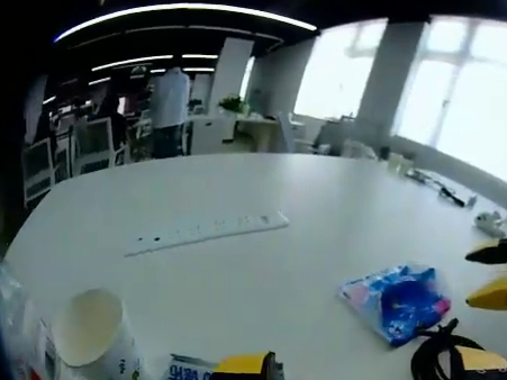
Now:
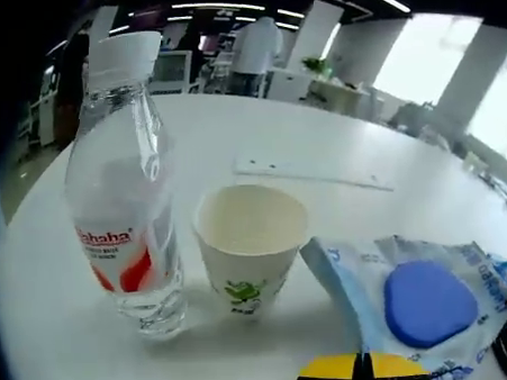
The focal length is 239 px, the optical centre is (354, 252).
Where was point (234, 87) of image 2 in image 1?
[158, 143]
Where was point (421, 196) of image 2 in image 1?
[324, 221]
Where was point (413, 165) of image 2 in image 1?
[321, 188]
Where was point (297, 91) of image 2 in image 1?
[219, 135]
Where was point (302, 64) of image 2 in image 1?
[219, 107]
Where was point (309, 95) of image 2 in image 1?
[236, 135]
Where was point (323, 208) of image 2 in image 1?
[200, 273]
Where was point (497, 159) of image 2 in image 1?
[427, 151]
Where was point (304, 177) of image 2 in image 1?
[187, 241]
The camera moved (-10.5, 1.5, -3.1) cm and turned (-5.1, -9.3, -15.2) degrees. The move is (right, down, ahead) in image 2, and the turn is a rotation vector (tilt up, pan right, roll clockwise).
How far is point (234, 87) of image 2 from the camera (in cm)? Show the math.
In image 1: (158, 143)
Lens distortion: too large to triangulate
Depth by eye ≈ 177.1 cm
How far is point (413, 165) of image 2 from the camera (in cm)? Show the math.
In image 1: (321, 188)
Lens distortion: too large to triangulate
Depth by eye ≈ 65.4 cm
